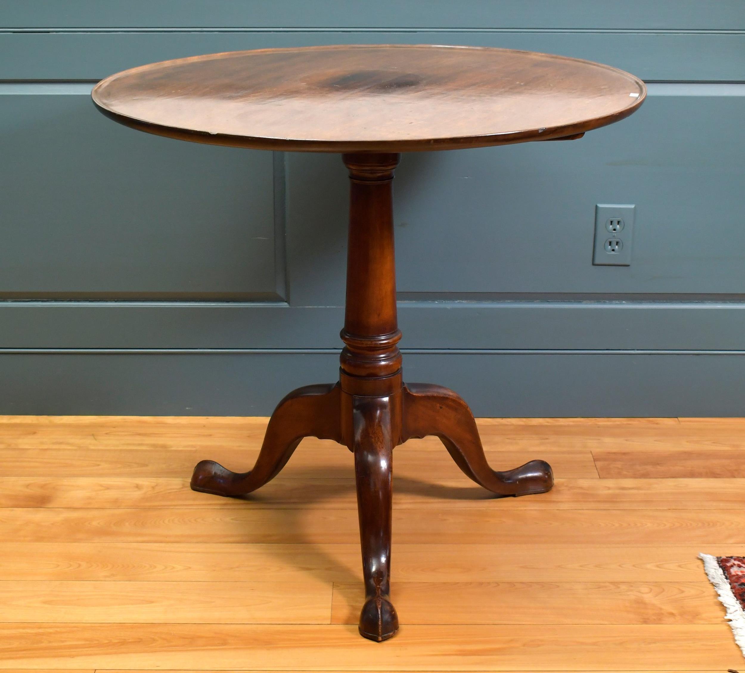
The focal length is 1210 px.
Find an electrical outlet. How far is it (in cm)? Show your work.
Position in the image: (613, 234)
Edge pixels: (611, 266), (616, 203)
Size in pixels = sqrt((616 - 611)^2 + (266 - 203)^2) = 63 px
Actual size ≈ 12.1 cm
Distance = focal length * actual size / size in pixels = 1210 * 12.1 / 63 = 232.4 cm
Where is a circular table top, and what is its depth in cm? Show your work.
Position in the image: (368, 97)
Edge pixels: (96, 100), (644, 97)
Size in pixels = sqrt((644 - 96)^2 + (100 - 97)^2) = 548 px
Actual size ≈ 75.2 cm
Distance = focal length * actual size / size in pixels = 1210 * 75.2 / 548 = 166.0 cm
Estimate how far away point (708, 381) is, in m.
2.436
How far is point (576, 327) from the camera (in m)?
2.401
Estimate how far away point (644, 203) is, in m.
2.314
